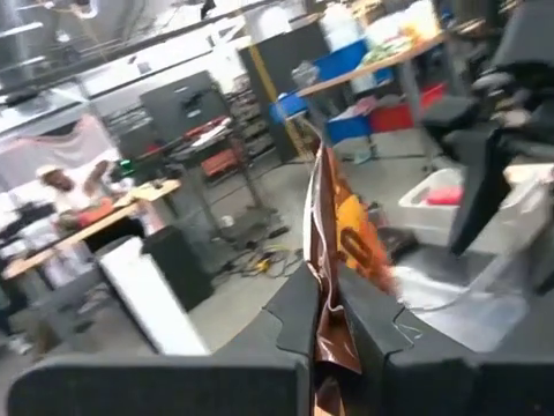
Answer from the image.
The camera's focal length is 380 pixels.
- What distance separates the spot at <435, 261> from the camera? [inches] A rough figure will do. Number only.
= 23
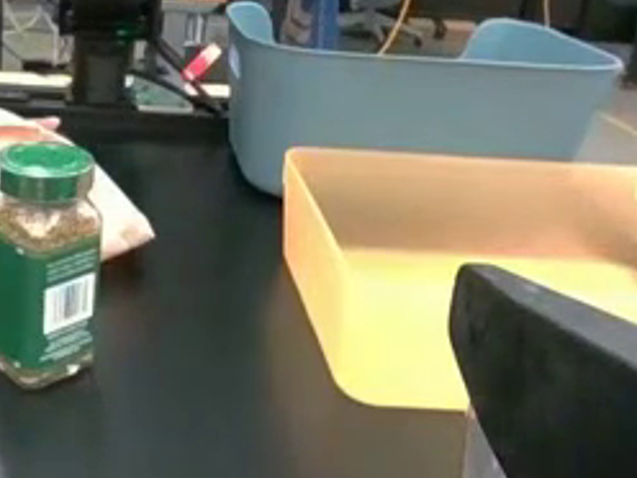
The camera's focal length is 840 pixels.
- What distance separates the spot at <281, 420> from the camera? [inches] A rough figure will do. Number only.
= 15
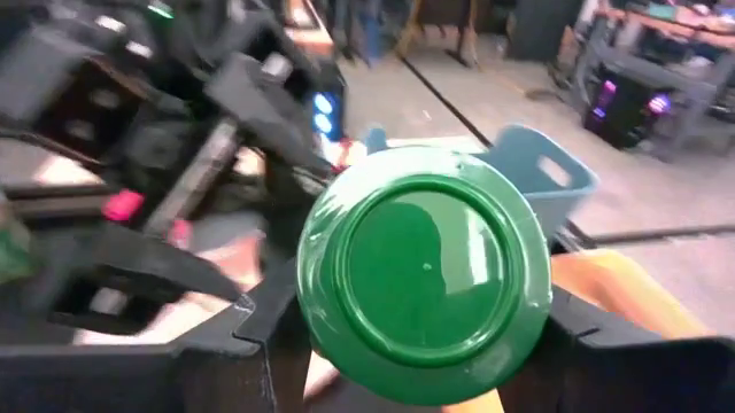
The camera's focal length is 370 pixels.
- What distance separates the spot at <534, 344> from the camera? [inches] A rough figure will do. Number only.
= 3
